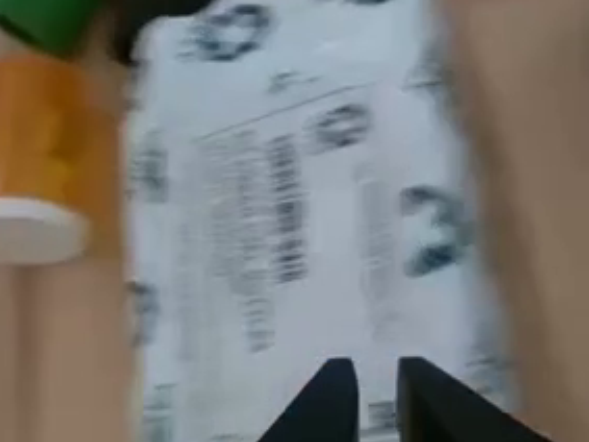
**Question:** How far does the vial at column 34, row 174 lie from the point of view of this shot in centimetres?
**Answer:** approximately 23.2 cm

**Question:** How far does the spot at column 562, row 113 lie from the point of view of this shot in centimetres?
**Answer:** approximately 21.7 cm

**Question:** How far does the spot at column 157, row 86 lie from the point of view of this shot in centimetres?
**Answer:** approximately 21.3 cm

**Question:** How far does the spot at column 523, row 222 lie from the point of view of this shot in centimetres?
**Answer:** approximately 21.0 cm

